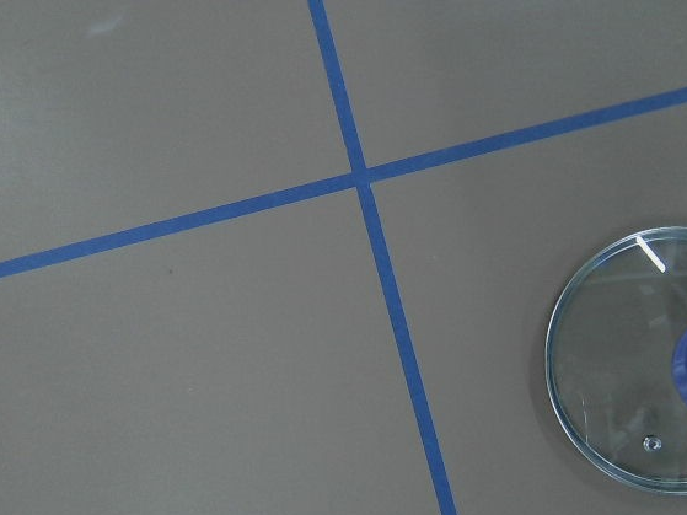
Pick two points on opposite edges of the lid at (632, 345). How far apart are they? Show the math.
True size ≈ 16.4 cm
Edges: (632, 235), (632, 484)
Apparent size = 484 − 235 = 249 px
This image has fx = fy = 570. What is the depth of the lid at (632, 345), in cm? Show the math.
Depth = focal length × true size / apparent size = 570 × 16.4 / 249 = 37.5 cm
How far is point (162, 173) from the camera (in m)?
0.385
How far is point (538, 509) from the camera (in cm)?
37.9
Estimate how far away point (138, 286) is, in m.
0.383
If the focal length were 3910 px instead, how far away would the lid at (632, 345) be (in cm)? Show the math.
Depth = focal length × true size / apparent size = 3910 × 16.4 / 249 = 257.5 cm
